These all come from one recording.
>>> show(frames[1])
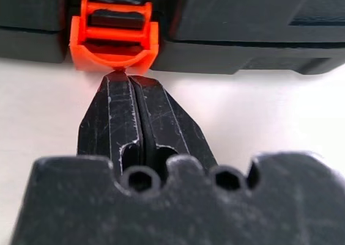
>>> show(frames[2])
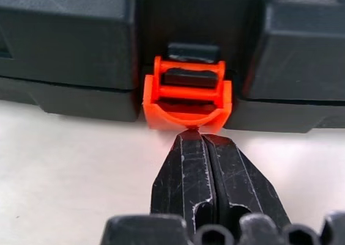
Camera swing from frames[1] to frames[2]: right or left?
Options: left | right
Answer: left
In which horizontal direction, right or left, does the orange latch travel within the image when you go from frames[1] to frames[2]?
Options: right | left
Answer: right
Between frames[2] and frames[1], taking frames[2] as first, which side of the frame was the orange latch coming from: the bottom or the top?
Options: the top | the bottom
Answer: the bottom
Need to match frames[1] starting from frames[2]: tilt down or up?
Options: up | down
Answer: down
